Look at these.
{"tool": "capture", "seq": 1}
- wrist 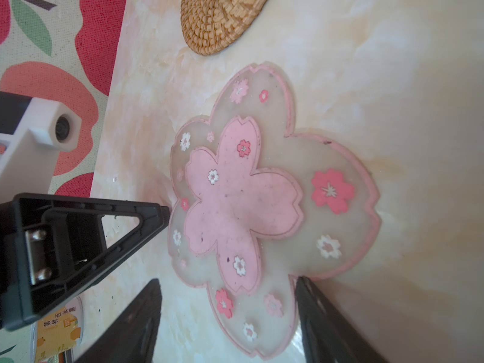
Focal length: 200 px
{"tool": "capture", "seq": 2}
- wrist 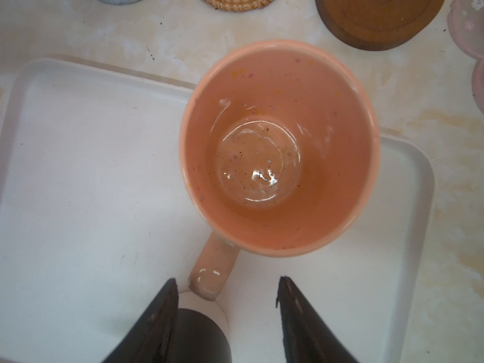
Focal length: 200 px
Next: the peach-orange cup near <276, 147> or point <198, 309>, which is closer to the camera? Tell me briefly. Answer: point <198, 309>
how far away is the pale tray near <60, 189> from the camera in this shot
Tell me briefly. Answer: Roughly 18 cm.
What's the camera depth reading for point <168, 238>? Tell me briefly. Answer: The camera is 18 cm from point <168, 238>.
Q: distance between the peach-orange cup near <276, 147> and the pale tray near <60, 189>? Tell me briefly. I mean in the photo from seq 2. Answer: Just about 20 cm.
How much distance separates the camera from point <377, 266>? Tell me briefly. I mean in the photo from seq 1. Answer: Approximately 8 cm.
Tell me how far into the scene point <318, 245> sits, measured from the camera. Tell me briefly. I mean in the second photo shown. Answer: The camera is 9 cm from point <318, 245>.
